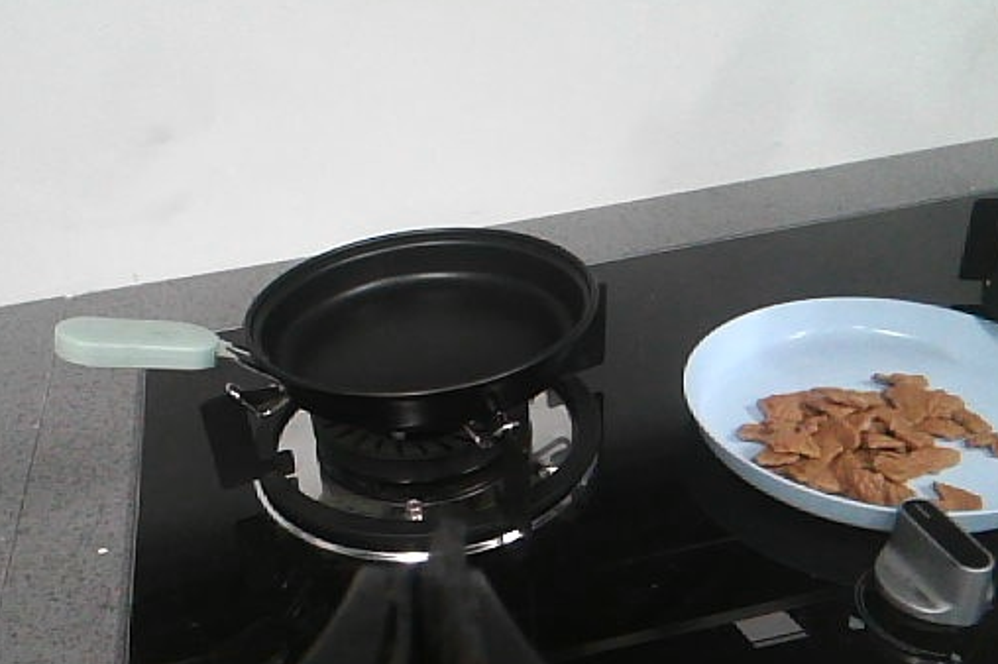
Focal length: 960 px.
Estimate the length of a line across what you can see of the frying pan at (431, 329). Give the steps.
Actual size ≈ 22.6 cm
Edges: (58, 353), (599, 321)
Size in the image = sqrt((599 - 58)^2 + (353 - 321)^2) = 542 px
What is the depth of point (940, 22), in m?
0.731
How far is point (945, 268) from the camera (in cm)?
61.4
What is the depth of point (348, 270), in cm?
50.9
